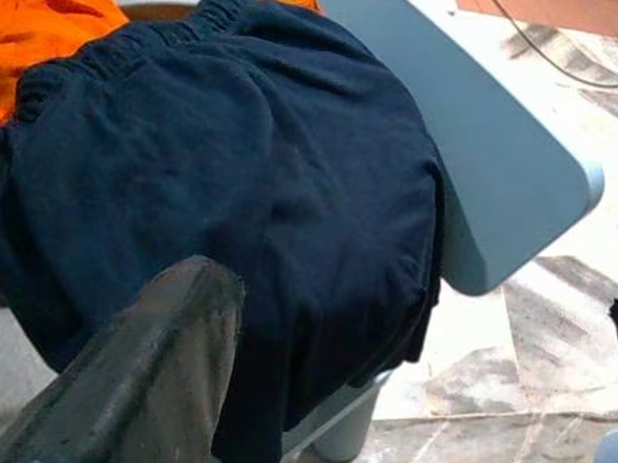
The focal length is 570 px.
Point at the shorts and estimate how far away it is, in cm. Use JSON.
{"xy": [231, 183], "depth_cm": 34.4}
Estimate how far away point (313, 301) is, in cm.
35.3
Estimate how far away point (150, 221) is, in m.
0.305
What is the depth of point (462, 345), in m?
1.098
